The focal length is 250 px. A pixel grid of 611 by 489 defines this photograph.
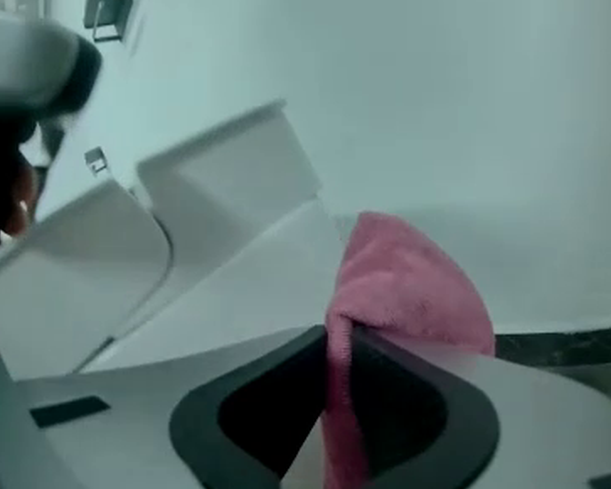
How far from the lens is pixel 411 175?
0.27 meters

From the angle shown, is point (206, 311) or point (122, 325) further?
point (206, 311)

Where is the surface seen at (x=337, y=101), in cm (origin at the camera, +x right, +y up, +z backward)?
(3.5, 17.1, -27.5)

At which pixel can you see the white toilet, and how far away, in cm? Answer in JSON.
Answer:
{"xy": [224, 195], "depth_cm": 14.2}

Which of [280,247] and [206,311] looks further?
[280,247]

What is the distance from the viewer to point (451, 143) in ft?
0.73

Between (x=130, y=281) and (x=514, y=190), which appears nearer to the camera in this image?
(x=130, y=281)

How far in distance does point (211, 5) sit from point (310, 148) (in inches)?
11.15

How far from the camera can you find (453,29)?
0.513ft

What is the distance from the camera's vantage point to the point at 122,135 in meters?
0.81

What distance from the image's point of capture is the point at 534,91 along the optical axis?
0.470 ft

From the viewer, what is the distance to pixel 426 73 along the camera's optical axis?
0.644ft

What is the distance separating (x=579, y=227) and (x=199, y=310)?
338 millimetres

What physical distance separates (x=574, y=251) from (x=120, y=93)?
111.2 centimetres

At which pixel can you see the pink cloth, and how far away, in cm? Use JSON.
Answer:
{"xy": [404, 288], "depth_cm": 10.4}

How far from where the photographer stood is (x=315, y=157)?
0.34 metres

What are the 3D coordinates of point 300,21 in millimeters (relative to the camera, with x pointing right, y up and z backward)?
(-14, 262, -235)

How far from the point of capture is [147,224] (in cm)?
11.4

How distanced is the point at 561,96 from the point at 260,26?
35.9cm
